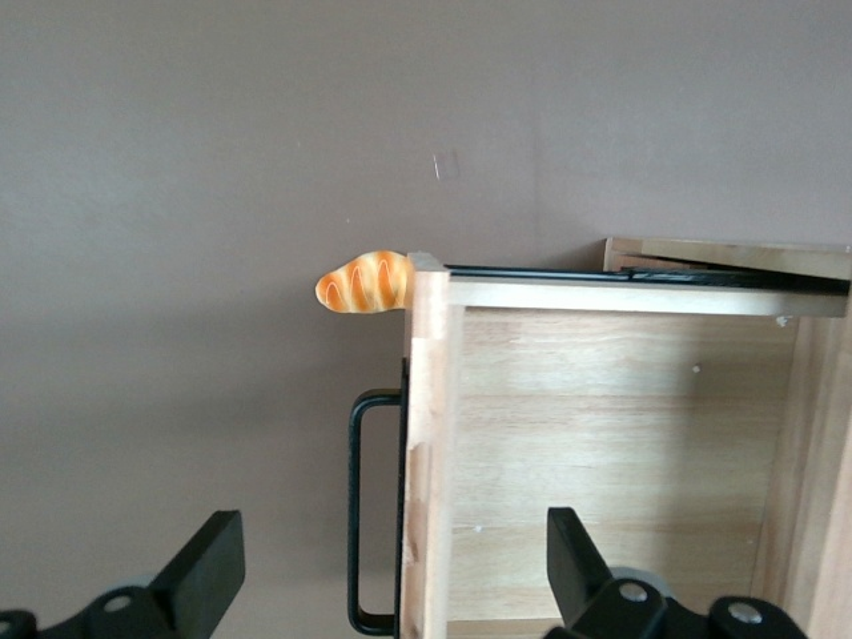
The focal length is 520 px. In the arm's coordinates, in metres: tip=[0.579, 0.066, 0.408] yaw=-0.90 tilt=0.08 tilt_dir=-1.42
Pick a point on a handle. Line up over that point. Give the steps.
Handle: at (365, 619)
Where the gripper would land: (388, 302)
Error right in the image ~ -0.022 m
Error up in the image ~ -0.175 m
Image right, in the arm's axes = (cos(yaw), sin(yaw)) = (cos(-0.90), sin(-0.90)) = (0.622, -0.783)
Image up, in the arm's axes = (-sin(yaw), cos(yaw)) = (0.783, 0.622)
Move = error right * image right + error up * image up = -0.022 * (0.622, -0.783) + (-0.175) * (0.783, 0.622) = (-0.151, -0.092) m
Goal = tip + move = (0.579, 0.066) + (-0.151, -0.092) = (0.428, -0.026) m
Distance to move = sqrt((-0.151)**2 + (-0.092)**2) = 0.177 m
Already lined up (within 0.02 m)? 0.177 >= 0.02, so no
